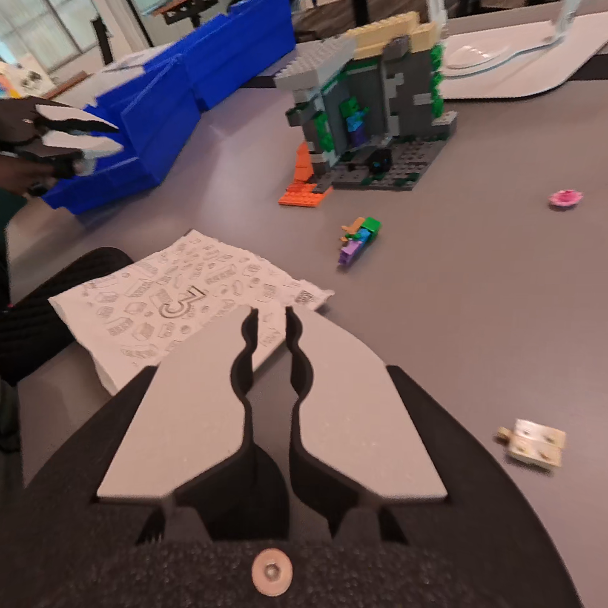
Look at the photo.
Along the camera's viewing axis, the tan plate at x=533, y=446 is 15.0cm out.
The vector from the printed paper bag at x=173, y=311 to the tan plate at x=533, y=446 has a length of 25.2cm.
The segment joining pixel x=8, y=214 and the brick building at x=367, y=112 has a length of 49.1cm.
